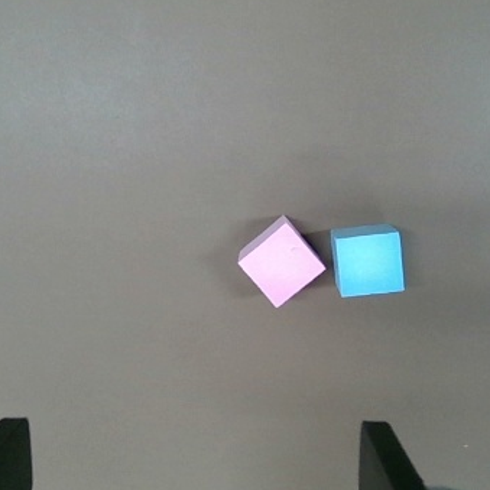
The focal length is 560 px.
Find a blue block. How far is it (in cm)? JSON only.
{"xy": [367, 250], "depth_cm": 54.1}
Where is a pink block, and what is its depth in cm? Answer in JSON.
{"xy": [278, 260], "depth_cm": 54.7}
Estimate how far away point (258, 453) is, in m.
0.649
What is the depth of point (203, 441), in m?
0.649
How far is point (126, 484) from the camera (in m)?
0.664
